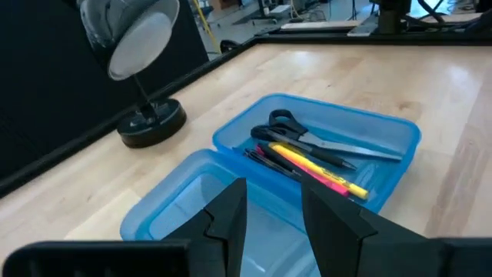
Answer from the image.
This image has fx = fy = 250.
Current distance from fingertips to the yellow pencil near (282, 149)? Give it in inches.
7.9 in.

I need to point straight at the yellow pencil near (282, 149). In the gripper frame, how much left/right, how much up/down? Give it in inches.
1.3 in right and 2.3 in down.

